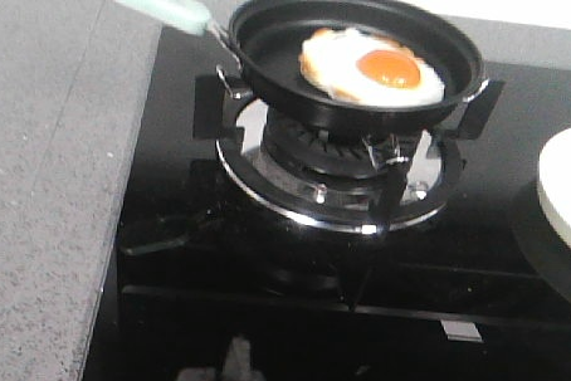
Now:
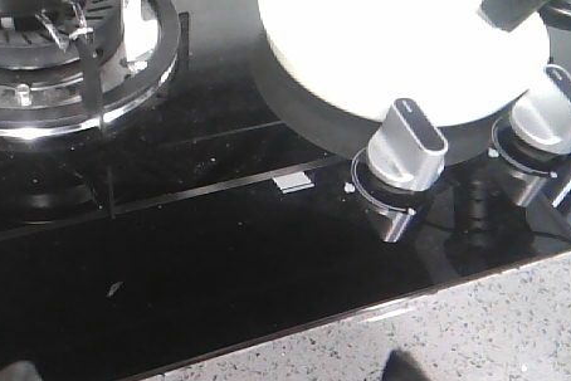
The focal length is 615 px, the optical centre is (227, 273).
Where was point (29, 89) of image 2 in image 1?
[326, 190]
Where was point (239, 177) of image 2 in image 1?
[488, 315]
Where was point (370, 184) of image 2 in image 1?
out of view
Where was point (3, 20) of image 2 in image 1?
[321, 132]
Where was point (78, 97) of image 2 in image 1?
[365, 206]
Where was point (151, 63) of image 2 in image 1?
[430, 195]
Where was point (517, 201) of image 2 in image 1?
out of view
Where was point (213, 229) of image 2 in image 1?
[456, 349]
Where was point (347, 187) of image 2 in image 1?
out of view
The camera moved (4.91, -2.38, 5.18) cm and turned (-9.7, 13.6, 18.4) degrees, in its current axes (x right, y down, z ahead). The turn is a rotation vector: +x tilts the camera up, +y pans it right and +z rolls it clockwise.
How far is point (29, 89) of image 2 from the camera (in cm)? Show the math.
Match in image 1: (326, 190)
Lens distortion: small
With the camera's turn undone = (326, 190) rotated by (9.7, -13.6, -18.4) degrees = (133, 78)
Parallax in x = 133 - 29 = 104 px
Pixels from centre = 133 - 227 = -94 px
Depth = (focal length * move right - pixels from centre * move ahead) / parallax = (615 * 4.91 - (-94) * 5.18) / 104 = (3019.65 - (-486.92)) / 104 = 3506.57 / 104 = 33.7 cm
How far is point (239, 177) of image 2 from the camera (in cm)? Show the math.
Match in image 1: (488, 315)
Lens distortion: small
With the camera's turn undone = (488, 315) rotated by (9.7, -13.6, -18.4) degrees = (317, 155)
Parallax in x = 317 - 239 = 78 px
Pixels from centre = 317 - 227 = 90 px
Depth = (focal length * move right - pixels from centre * move ahead) / parallax = (615 * 4.91 - 90 * 5.18) / 78 = (3019.65 - 466.2) / 78 = 2553.45 / 78 = 32.7 cm
